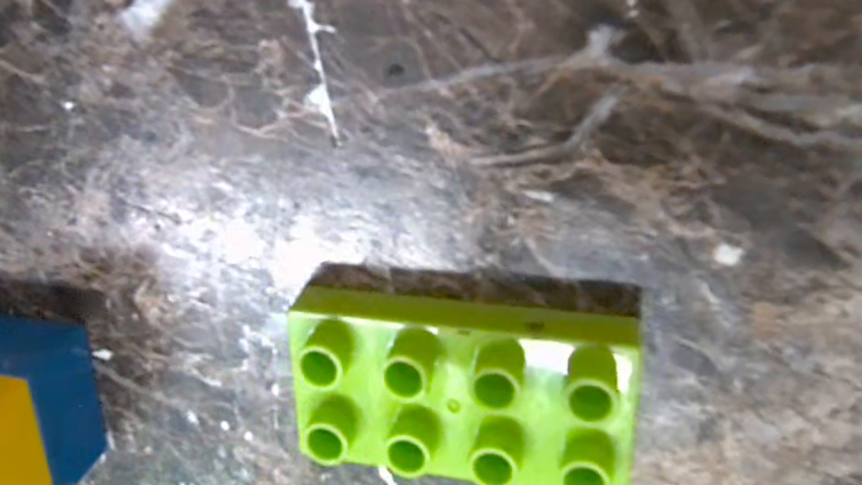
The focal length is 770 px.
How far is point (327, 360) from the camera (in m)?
0.144
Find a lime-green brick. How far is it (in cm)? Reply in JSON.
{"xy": [494, 395], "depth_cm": 13.5}
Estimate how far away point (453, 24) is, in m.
0.126
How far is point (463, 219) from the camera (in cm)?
13.8
